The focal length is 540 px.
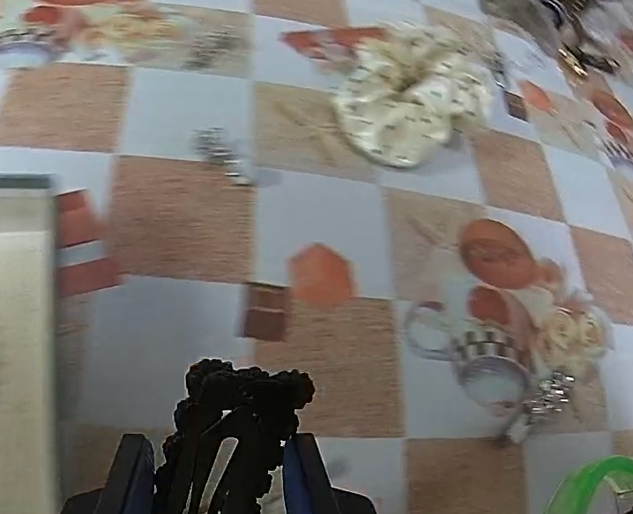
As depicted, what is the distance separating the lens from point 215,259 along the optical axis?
9.24 inches

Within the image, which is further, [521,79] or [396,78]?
[521,79]

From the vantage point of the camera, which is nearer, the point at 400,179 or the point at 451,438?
the point at 451,438

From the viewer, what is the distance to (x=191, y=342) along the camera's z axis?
214 mm

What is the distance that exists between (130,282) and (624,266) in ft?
1.002

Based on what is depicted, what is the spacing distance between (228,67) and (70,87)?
0.089m

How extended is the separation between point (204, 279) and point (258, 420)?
0.407ft

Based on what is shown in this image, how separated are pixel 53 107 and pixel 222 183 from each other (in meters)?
0.099

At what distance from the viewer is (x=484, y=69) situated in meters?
0.374

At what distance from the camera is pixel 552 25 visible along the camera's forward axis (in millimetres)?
407

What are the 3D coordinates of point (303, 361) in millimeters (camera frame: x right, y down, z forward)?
(-5, 44, 224)

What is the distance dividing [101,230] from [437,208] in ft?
0.565

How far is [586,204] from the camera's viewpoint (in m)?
0.339

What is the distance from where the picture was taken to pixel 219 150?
0.866 feet

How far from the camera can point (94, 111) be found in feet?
0.835

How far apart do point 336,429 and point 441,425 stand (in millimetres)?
50

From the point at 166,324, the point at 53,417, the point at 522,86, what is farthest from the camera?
the point at 522,86

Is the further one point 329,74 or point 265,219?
point 329,74

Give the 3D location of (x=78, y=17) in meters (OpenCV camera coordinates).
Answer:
(-0.138, -0.151, 0.286)

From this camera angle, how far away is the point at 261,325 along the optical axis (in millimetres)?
227

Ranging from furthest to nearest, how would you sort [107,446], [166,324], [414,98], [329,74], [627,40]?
[627,40] → [329,74] → [414,98] → [166,324] → [107,446]

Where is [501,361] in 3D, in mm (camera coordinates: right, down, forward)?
(93, 49, 256)

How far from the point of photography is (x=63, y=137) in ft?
0.794
